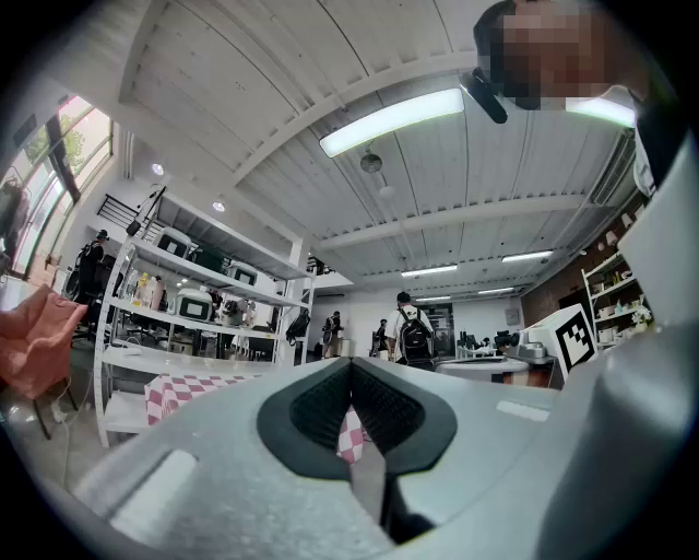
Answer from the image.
What is the distance between the camera and the point at x=213, y=171? Write numbers in words. One hundred fifty-five centimetres.
Judging from the image, how far is the point at x=365, y=238 from the point at x=354, y=189? Write numbers in words. Ninety-eight centimetres.
What's the z-distance of the point at x=431, y=167 from the camera? Write numbers in words. One hundred sixty-seven centimetres.
Depth reading at the point at x=365, y=238? Write numbers in words. Two hundred ninety-two centimetres.
I want to know how far the point at x=431, y=167 is from the point at x=307, y=162. Write numbers in words. One hundred fifty-two centimetres.
Can you see whether the point at x=208, y=275 or the point at x=431, y=234 is farther from the camera? The point at x=431, y=234.
Next, the distance between the point at x=213, y=171 and the point at x=208, y=275. Write numbers in words. One hundred fifty-four centimetres.
Of the point at x=354, y=189 and the point at x=307, y=162, is the latter farther from the camera? No.
